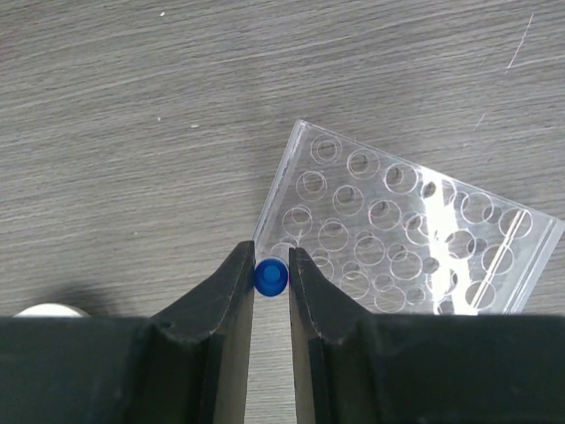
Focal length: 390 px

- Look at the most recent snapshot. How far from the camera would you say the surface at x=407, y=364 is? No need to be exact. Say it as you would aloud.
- Thirty-two millimetres.
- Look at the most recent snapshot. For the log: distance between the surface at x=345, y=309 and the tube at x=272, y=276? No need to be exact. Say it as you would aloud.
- Fifty-two millimetres.
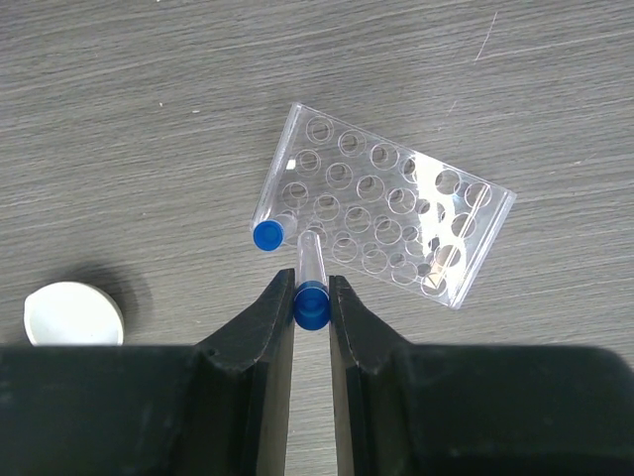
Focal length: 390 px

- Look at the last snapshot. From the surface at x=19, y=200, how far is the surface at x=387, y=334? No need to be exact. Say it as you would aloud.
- Two hundred seventy-one millimetres.
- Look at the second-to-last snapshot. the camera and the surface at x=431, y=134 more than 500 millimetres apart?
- No.
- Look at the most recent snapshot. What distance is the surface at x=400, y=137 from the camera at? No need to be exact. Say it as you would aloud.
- Two hundred thirty-nine millimetres.
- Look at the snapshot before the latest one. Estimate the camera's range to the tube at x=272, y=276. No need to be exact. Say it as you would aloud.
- One hundred thirty-four millimetres.
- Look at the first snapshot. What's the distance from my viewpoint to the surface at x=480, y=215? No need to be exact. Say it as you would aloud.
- Two hundred twelve millimetres.
